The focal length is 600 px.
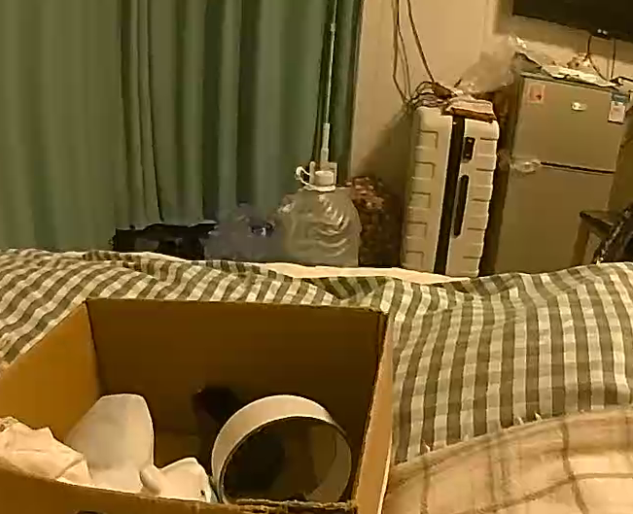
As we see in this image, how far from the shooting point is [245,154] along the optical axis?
2409 millimetres

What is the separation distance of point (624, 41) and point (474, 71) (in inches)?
25.04

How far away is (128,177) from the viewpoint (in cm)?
237.5

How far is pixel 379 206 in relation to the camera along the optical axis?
210.5 cm

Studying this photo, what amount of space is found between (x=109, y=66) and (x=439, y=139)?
125.9 centimetres

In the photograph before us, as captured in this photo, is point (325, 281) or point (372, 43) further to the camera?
point (372, 43)

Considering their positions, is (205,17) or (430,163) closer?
(430,163)

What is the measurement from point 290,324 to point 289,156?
2.082 m

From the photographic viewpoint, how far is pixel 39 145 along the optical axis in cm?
164.6

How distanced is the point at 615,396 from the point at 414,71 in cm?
202.7

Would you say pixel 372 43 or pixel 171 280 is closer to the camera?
pixel 171 280

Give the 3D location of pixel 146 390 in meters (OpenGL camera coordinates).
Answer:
(-0.126, -0.094, -0.419)

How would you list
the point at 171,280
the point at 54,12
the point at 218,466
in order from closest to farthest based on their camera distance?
the point at 218,466
the point at 171,280
the point at 54,12

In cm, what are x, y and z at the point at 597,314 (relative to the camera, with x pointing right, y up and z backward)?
(22.0, -4.1, -43.3)

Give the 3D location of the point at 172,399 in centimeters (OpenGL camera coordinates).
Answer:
(-10.5, -10.1, -41.7)

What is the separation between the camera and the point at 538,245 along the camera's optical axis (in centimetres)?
201.1

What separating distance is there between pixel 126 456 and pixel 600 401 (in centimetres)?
31.1

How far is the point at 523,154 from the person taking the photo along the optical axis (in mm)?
1904

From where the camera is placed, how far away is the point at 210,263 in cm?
67.9

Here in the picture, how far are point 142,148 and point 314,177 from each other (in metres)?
0.889

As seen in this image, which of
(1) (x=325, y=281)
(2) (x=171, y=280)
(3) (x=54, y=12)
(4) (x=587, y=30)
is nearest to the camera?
(2) (x=171, y=280)

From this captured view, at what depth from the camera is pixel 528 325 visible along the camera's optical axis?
0.438 metres

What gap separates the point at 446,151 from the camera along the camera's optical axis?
1891 mm
